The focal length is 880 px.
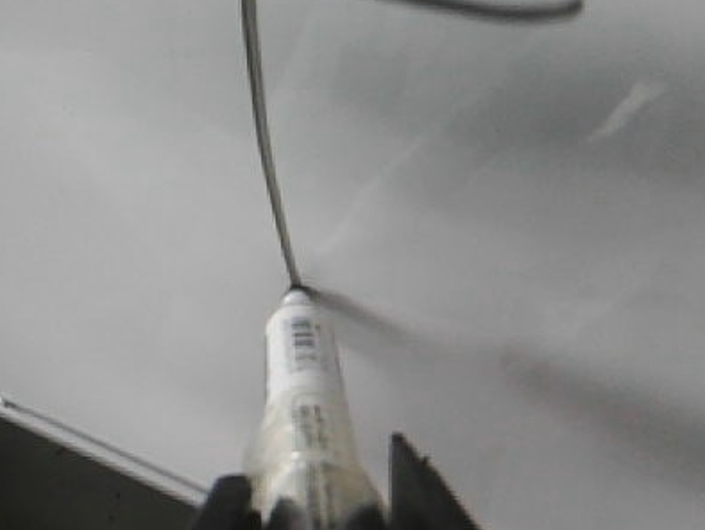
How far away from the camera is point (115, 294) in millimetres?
258

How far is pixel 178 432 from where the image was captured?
0.31 metres

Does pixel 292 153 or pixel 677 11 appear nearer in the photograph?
pixel 677 11

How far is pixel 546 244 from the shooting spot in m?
0.17

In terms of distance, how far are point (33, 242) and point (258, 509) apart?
0.18 m

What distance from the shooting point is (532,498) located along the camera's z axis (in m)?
0.22

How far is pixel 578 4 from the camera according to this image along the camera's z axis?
0.432ft

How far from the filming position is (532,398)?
7.80 inches

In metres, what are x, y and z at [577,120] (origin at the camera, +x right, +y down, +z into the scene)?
(0.036, -0.023, 0.145)

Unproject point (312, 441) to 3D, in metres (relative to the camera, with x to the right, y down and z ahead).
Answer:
(-0.006, 0.025, 0.122)

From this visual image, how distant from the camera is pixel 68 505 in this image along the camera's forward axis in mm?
1086

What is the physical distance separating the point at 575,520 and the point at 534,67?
4.92 inches

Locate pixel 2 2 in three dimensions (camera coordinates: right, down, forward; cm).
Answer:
(-7.5, -5.6, 19.0)

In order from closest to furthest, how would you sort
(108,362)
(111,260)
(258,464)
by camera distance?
(258,464) → (111,260) → (108,362)

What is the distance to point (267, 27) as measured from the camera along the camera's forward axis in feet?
0.53

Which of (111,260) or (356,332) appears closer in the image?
(356,332)

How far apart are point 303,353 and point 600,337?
0.203ft

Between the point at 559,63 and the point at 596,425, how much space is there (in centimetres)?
8.7

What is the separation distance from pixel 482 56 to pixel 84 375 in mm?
213

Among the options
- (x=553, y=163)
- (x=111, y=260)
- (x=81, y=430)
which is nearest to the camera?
(x=553, y=163)

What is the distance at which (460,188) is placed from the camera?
0.17 metres

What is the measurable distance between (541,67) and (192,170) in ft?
0.29
